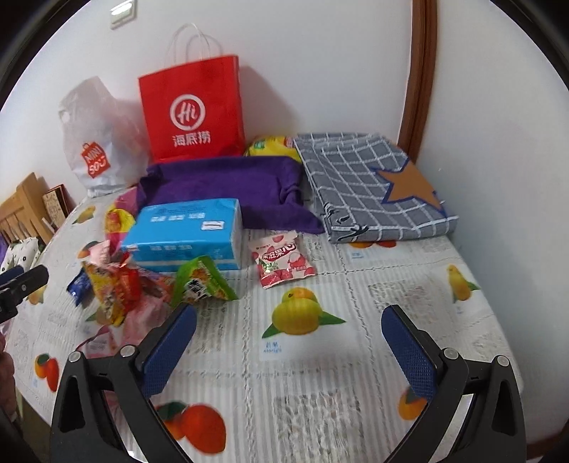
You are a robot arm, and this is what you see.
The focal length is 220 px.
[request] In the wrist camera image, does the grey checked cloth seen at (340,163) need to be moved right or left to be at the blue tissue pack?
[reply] left
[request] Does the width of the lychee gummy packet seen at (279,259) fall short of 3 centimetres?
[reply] no
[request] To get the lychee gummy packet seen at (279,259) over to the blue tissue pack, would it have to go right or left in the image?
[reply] left
